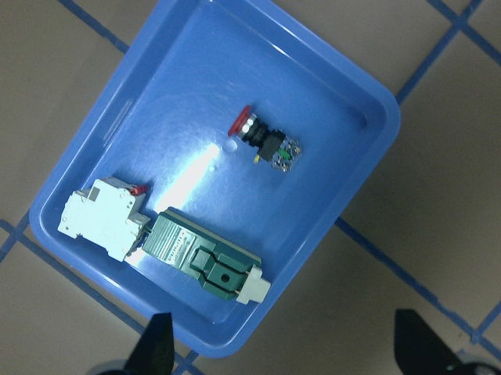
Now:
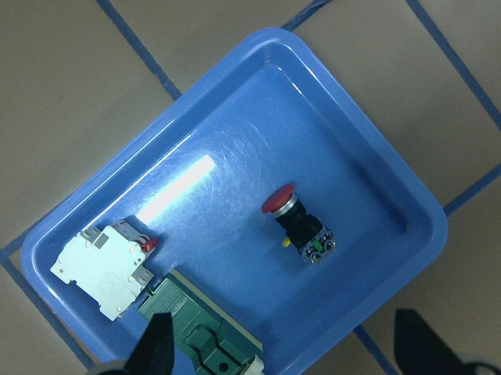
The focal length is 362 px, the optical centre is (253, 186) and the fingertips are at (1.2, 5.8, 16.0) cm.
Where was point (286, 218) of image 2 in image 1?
[250, 135]
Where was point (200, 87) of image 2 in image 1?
[143, 36]
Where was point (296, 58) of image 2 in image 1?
out of view
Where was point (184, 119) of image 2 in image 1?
[138, 70]
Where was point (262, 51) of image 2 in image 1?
out of view
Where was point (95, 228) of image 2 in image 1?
[88, 188]
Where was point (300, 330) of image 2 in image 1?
[290, 236]
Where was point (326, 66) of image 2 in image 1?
out of view
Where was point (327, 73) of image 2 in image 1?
out of view
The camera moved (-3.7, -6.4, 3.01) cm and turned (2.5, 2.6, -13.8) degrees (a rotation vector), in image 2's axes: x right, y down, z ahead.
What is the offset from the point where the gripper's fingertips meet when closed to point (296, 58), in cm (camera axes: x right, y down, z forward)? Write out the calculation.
Same point in image 1: out of view, so can't triangulate
Depth ≈ 30.2 cm
Right of the camera = (x - centre x) · depth / focal length = (296 - 253) · 30.2 / 362 = 3.6 cm
Down from the camera = (y - centre y) · depth / focal length = (58 - 186) · 30.2 / 362 = -10.7 cm
From the fingertips = (right, down, depth) - fingertips = (3.6, -10.7, 30.2) - (1.2, 5.8, 16.0) = (2.4, -16.5, 14.2) cm
Is that point where the fingertips would close? no
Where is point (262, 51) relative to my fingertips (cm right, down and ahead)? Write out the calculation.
Same point in image 1: out of view, so can't triangulate
Depth ≈ 30.5 cm
Right of the camera = (x - centre x) · depth / focal length = (262 - 253) · 30.5 / 362 = 0.8 cm
Down from the camera = (y - centre y) · depth / focal length = (51 - 186) · 30.5 / 362 = -11.4 cm
From the fingertips = (right, down, depth) - fingertips = (0.8, -11.4, 30.5) - (1.2, 5.8, 16.0) = (-0.4, -17.2, 14.5) cm
Is that point where the fingertips would close? no
